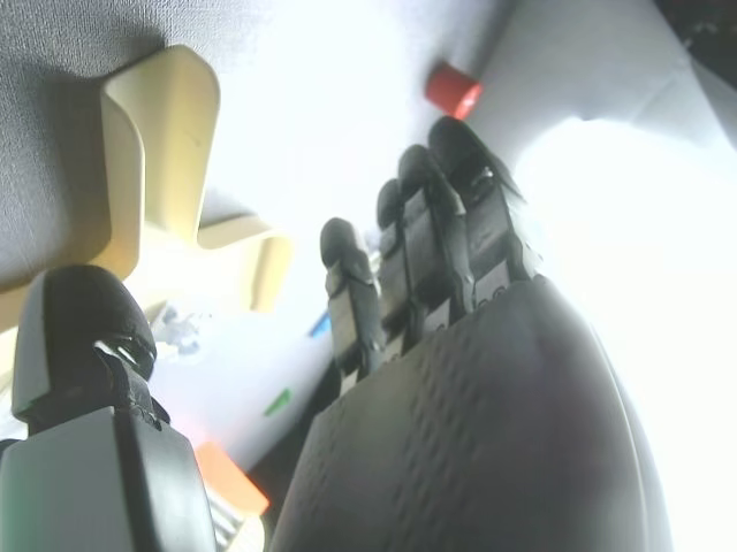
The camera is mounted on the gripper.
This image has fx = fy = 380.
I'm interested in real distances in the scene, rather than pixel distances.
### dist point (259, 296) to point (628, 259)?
13.1 inches.

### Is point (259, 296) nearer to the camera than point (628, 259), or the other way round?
Point (259, 296).

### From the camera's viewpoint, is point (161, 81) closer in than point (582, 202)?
Yes.

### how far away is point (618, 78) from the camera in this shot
11.5 inches.

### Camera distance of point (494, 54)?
13.5 inches.

